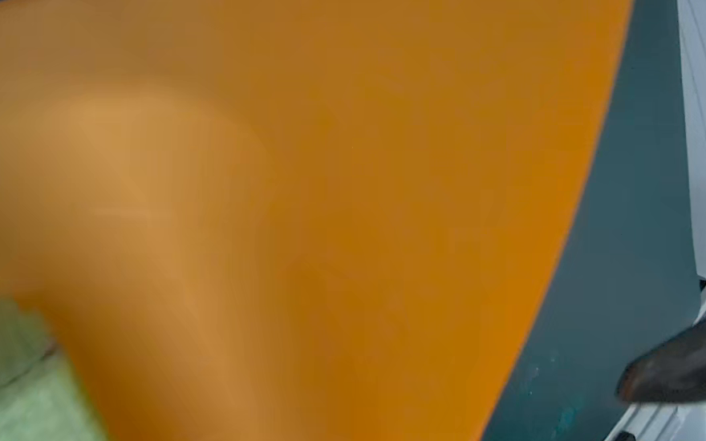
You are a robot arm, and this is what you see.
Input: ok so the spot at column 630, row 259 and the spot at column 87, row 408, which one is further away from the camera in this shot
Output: The spot at column 630, row 259.
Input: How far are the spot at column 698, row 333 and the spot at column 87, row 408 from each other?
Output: Approximately 15.2 cm.
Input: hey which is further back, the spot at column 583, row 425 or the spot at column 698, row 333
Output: The spot at column 583, row 425.
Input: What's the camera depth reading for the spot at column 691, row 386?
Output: Approximately 13.9 cm.
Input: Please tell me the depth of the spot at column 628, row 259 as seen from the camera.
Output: Approximately 40.4 cm.
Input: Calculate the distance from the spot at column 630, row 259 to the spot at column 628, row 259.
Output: Approximately 0.3 cm.
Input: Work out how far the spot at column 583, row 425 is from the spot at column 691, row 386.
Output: Approximately 27.7 cm.
